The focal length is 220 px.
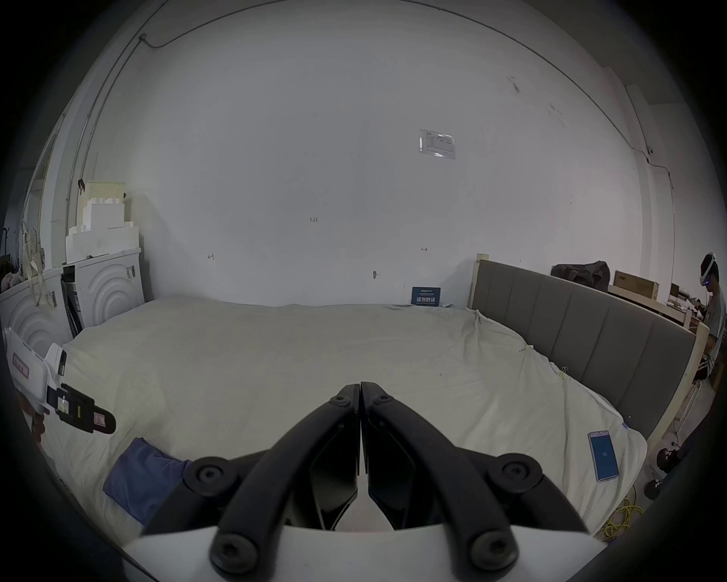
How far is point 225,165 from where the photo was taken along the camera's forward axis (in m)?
0.950

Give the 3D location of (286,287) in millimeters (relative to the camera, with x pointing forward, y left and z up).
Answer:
(1158, 431, 26)

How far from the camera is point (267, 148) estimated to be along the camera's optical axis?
0.954 m

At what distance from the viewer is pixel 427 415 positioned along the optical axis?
428 mm

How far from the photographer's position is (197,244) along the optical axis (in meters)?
1.050

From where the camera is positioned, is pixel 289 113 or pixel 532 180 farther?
pixel 532 180

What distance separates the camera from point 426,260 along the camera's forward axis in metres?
1.184

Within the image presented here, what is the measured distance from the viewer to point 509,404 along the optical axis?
0.420 metres

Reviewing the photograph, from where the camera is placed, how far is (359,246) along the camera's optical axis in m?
1.138

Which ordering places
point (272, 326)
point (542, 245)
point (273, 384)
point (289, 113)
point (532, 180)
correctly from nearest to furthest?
point (273, 384) < point (272, 326) < point (289, 113) < point (532, 180) < point (542, 245)

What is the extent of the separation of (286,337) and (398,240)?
0.765 m

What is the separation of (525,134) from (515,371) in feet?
5.353

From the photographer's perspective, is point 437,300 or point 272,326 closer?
point 272,326

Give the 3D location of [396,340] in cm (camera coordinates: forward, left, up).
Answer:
(77.8, -12.0, -17.9)

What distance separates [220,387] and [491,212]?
5.074 feet

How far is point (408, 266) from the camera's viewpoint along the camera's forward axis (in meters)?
1.186

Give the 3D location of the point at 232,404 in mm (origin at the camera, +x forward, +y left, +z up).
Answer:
(399, 307, -263)

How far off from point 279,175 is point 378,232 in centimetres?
63.5

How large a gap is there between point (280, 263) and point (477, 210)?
3.923 feet

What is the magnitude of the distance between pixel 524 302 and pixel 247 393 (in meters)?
1.005

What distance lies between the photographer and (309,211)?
107.0 cm

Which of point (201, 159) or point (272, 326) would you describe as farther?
point (201, 159)

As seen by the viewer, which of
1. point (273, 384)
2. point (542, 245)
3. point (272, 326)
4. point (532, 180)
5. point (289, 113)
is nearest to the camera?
point (273, 384)
